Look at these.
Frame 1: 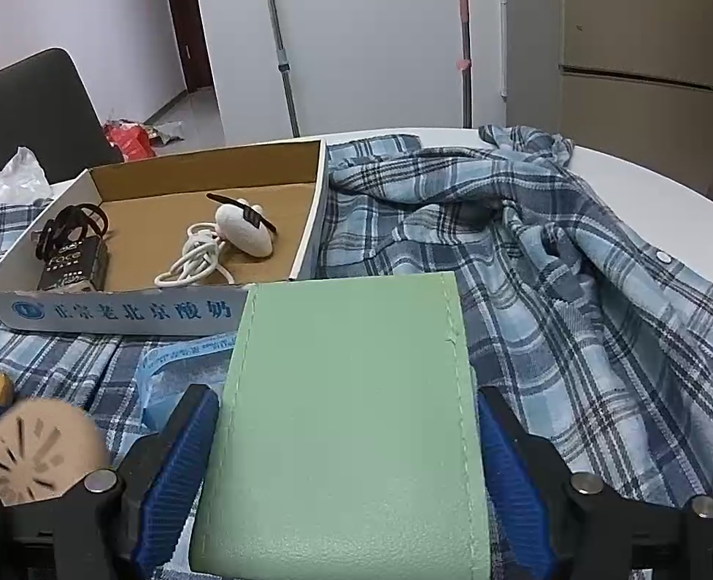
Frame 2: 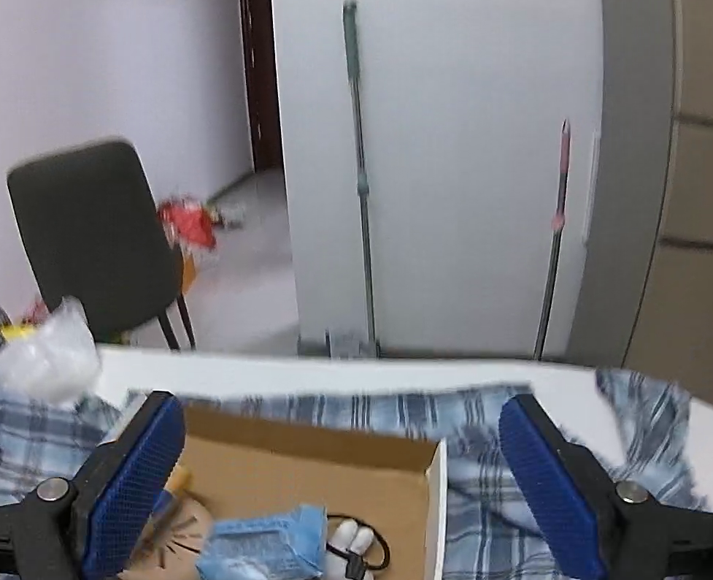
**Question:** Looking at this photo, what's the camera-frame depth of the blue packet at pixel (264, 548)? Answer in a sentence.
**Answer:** The blue packet at pixel (264, 548) appears at a camera distance of 8.1 inches.

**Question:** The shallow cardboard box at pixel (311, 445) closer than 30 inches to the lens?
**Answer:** Yes

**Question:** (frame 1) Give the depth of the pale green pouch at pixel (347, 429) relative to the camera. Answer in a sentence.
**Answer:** From the lens, the pale green pouch at pixel (347, 429) is about 4.3 inches away.

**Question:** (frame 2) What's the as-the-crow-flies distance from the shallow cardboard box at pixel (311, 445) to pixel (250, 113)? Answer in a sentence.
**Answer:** From the shallow cardboard box at pixel (311, 445) to pixel (250, 113) it is 160.0 inches.

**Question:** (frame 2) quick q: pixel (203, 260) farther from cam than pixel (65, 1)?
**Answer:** Yes

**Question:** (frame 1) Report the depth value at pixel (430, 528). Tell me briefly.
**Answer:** Pixel (430, 528) lies at roughly 3.5 inches from the camera.

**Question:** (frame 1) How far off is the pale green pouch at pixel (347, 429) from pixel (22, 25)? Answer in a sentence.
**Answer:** The vector from pixel (22, 25) to the pale green pouch at pixel (347, 429) has a length of 106.2 inches.

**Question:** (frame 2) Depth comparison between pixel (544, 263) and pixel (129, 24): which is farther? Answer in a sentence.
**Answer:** Of pixel (544, 263) and pixel (129, 24), the one sitting further away is pixel (129, 24).

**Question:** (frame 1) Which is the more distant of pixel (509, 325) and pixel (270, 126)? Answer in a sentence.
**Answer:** Of pixel (509, 325) and pixel (270, 126), the more remote from the camera is pixel (270, 126).

